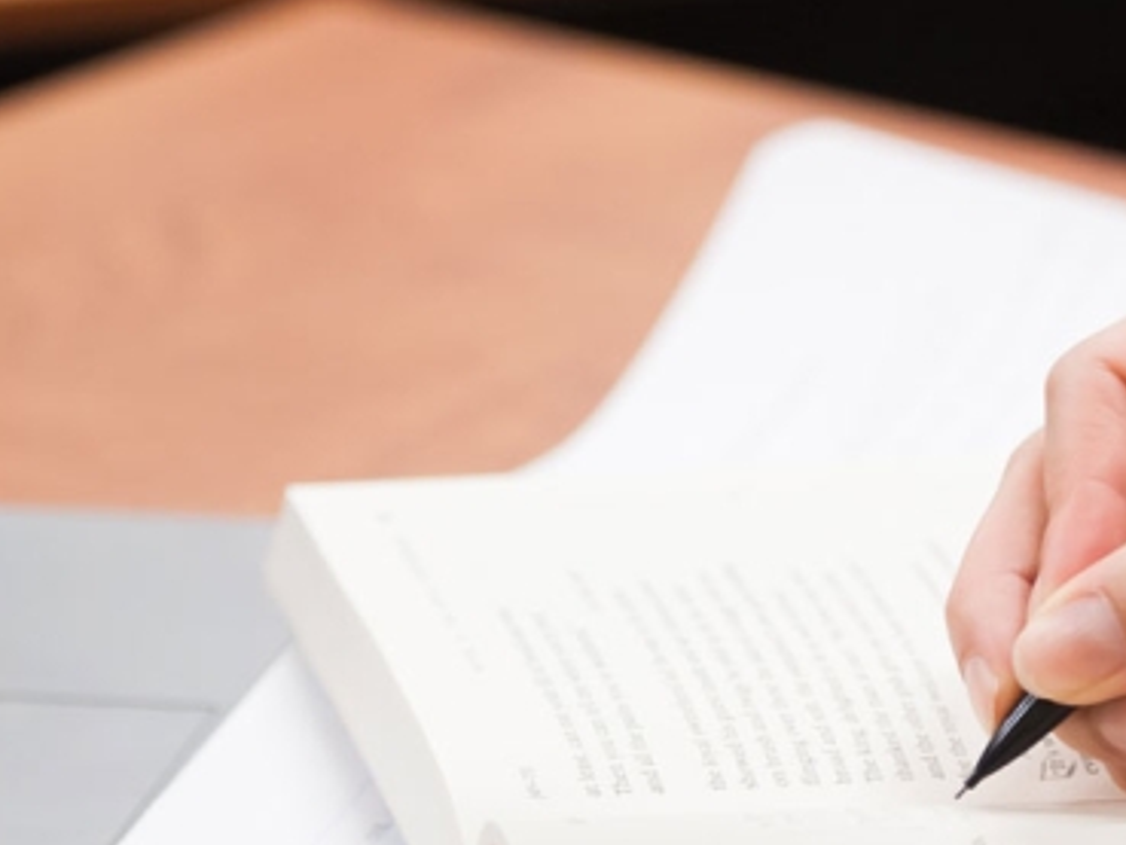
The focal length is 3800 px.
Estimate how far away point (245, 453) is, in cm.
74.1
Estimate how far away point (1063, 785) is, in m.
0.56
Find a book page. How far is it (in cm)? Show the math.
Position in the image: (651, 642)
Opposite edges: (297, 629), (1109, 788)
Size in pixels = sqrt((1109 - 297)**2 + (788 - 629)**2) = 827 px
Physical size ~ 12.9 cm
Distance = focal length * physical size / size in pixels = 3800 * 12.9 / 827 = 59.3 cm
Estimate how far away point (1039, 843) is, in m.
0.54
